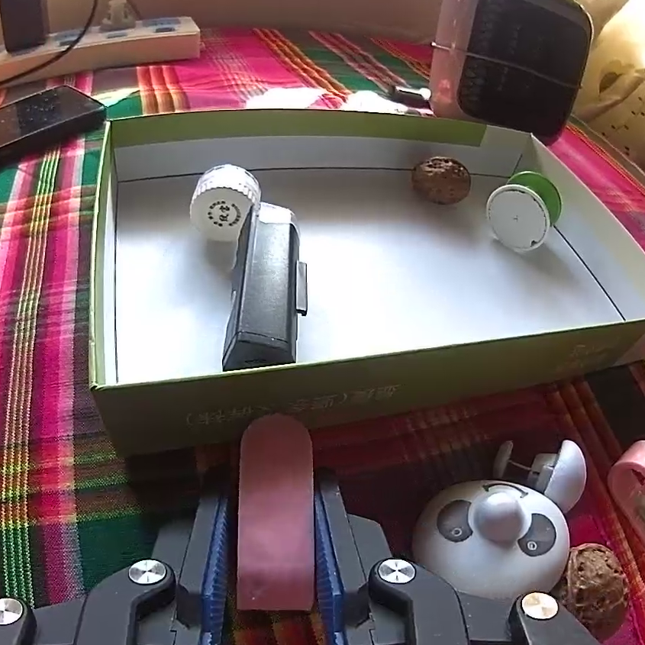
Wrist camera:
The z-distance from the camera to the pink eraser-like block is ten centimetres.
